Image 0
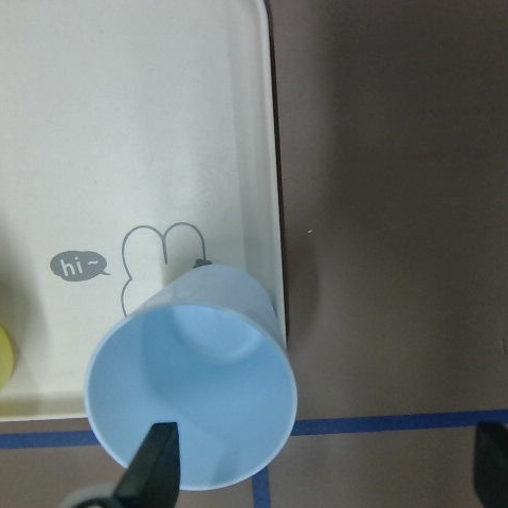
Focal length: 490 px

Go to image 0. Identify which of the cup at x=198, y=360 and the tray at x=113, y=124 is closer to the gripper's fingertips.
The cup.
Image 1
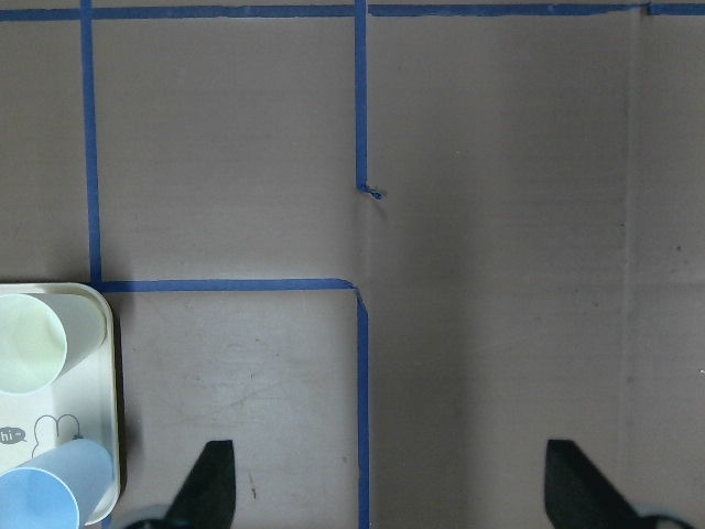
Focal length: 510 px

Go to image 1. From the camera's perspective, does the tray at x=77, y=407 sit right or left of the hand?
Left.
